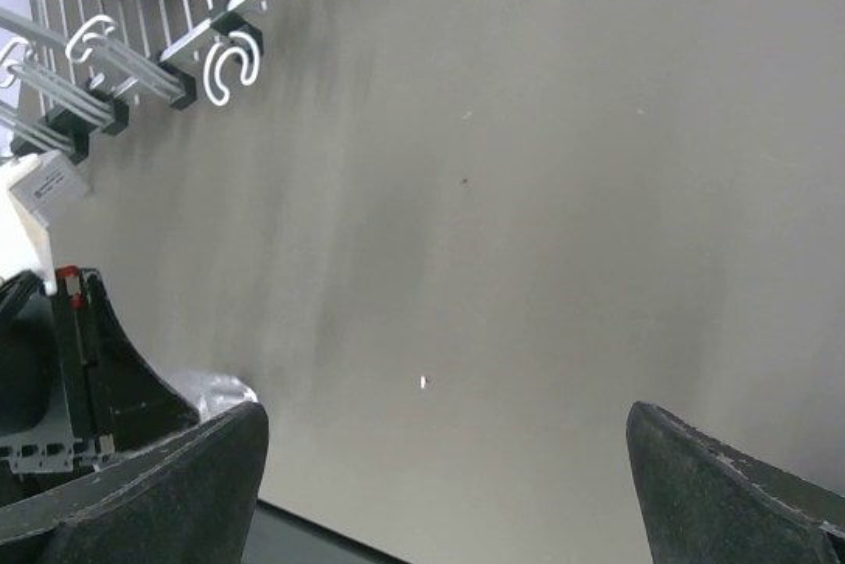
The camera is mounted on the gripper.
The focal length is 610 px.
**Question:** Robot, how far forward along the gripper's axis is the silver dish rack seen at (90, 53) from your fingertips?
A) 15.1 centimetres B) 7.2 centimetres C) 31.8 centimetres D) 3.4 centimetres
**Answer:** C) 31.8 centimetres

**Question:** Compute the lateral displacement of the silver dish rack from the center of the fingertips.
A) right: 24.1 centimetres B) left: 24.1 centimetres
**Answer:** B) left: 24.1 centimetres

